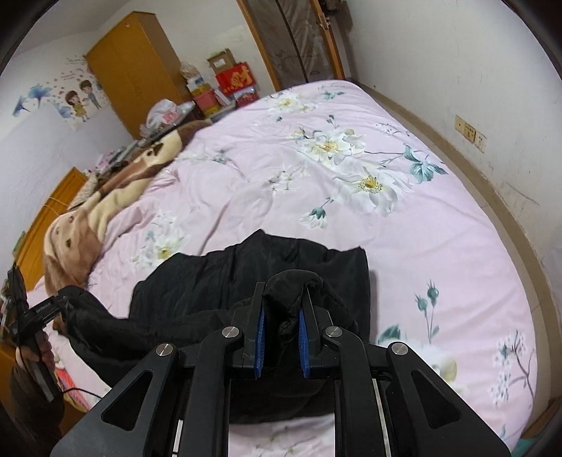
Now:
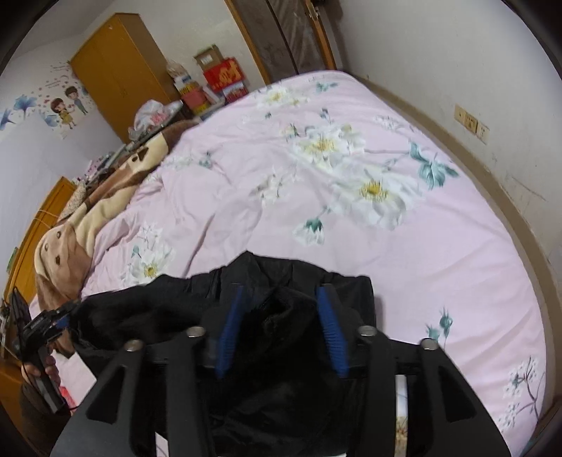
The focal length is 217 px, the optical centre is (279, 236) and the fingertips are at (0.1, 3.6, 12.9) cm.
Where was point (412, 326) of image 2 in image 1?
[403, 296]
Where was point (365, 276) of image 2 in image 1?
[360, 248]
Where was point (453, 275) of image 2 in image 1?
[438, 253]
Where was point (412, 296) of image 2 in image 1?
[402, 271]
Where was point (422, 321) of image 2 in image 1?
[411, 292]
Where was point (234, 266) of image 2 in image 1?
[248, 242]
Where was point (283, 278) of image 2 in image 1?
[291, 252]
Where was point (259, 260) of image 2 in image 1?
[270, 237]
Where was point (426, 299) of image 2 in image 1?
[414, 273]
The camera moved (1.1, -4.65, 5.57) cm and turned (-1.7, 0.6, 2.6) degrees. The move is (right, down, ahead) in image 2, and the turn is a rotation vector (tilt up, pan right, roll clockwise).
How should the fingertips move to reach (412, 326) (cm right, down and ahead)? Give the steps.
Match in image 1: (403, 296)
Lens distortion: too large to triangulate
Estimated depth: about 23.1 cm
Right of the camera: about 17.8 cm
Down from the camera: about 12.1 cm
Offset = (right, down, depth) - fingertips = (17.8, 12.1, 23.1) - (0.1, 3.6, 12.9) = (17.7, 8.5, 10.2) cm
Would closing now pinch that exact spot? no
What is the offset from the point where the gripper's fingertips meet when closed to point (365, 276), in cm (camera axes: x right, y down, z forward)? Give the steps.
Match in image 1: (360, 248)
Lens distortion: too large to triangulate
Estimated depth: about 24.6 cm
Right of the camera: about 10.5 cm
Down from the camera: about 4.9 cm
Offset = (right, down, depth) - fingertips = (10.5, 4.9, 24.6) - (0.1, 3.6, 12.9) = (10.4, 1.3, 11.7) cm
Would closing now pinch that exact spot? no
